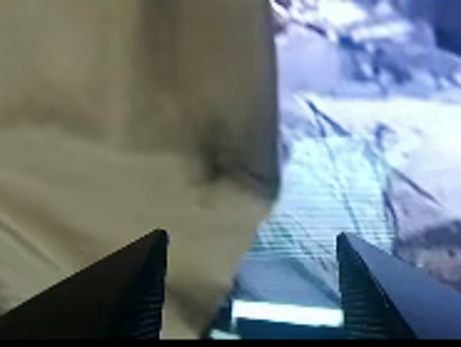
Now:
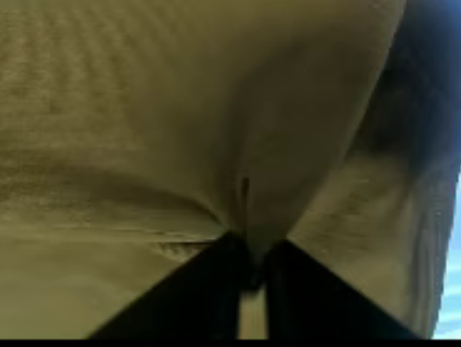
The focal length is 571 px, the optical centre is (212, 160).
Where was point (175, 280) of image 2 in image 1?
on the gripper
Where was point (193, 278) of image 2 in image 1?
on the gripper
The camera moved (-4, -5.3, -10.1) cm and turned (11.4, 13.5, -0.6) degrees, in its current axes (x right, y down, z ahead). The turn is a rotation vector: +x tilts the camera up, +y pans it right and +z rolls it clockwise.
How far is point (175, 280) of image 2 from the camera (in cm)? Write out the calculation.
Match in image 1: it moves with the camera, so can't triangulate
Depth by eye ~ 12.7 cm
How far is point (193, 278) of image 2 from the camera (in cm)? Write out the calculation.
Match in image 1: it moves with the camera, so can't triangulate
Depth by eye ~ 12.9 cm
